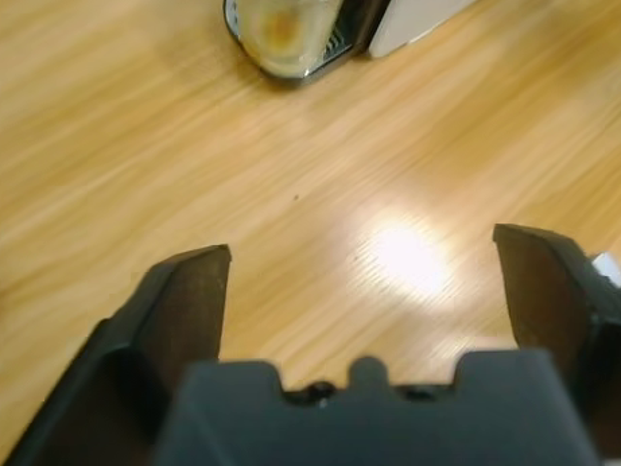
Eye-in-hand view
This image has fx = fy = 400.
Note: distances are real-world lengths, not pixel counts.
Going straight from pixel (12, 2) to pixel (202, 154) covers 7 inches.
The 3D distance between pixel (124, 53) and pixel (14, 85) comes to 3 inches.
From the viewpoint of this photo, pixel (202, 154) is 13 inches away.
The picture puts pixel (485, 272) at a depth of 14 inches.
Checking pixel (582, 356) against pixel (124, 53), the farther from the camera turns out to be pixel (124, 53).
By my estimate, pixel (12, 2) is 13 inches from the camera.
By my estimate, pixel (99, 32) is 13 inches from the camera.
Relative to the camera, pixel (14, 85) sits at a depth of 12 inches.
